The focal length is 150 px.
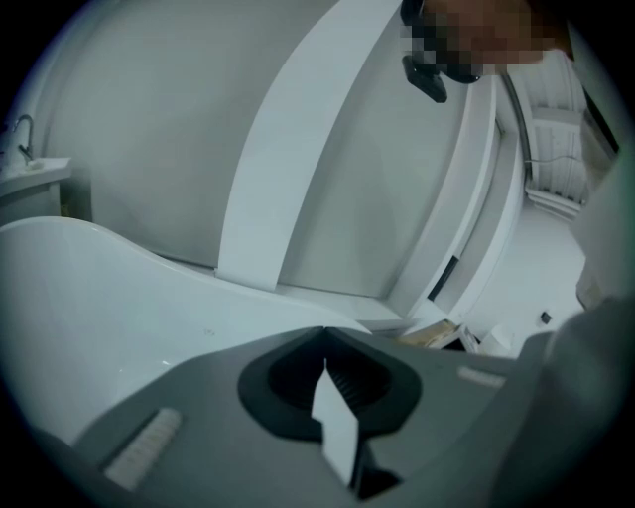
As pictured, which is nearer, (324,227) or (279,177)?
(279,177)

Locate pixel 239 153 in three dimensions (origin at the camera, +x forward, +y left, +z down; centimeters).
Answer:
(42.4, 28.5, -35.6)

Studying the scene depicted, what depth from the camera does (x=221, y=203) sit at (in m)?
0.478

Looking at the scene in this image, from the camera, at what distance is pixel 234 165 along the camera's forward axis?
17.17 inches

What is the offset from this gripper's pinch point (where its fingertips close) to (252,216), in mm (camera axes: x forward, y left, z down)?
(287, 204, -161)

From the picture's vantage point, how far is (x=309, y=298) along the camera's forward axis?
0.730 metres

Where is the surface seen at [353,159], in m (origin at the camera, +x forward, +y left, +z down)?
(0.565, -0.140, -0.408)

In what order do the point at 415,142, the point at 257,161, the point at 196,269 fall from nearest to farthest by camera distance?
1. the point at 257,161
2. the point at 196,269
3. the point at 415,142

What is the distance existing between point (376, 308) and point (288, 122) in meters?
1.011

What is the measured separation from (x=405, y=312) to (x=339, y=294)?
0.494m

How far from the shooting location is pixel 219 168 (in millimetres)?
423

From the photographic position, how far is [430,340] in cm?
54.4

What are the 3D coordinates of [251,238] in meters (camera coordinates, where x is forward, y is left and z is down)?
(0.422, 0.209, -0.048)

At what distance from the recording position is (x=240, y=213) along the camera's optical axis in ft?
1.252

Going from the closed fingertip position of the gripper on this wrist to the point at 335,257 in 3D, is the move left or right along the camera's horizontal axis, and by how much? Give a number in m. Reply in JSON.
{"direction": "right", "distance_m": 0.068}

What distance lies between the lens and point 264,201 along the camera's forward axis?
0.389 metres

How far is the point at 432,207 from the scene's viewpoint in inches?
32.23

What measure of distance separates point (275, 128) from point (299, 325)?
64.7 centimetres

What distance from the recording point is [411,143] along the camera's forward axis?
0.589m

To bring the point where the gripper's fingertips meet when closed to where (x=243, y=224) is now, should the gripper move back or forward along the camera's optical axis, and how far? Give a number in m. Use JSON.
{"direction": "forward", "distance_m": 0.287}

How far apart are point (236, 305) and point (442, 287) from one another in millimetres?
1944

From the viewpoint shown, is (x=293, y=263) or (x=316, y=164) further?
(x=293, y=263)

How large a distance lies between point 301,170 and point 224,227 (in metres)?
0.274

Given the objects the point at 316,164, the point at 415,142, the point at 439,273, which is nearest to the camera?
the point at 316,164

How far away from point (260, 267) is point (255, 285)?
0.075 metres

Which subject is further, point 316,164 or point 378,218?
point 378,218

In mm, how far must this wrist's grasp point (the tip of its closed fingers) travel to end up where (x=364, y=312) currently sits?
797
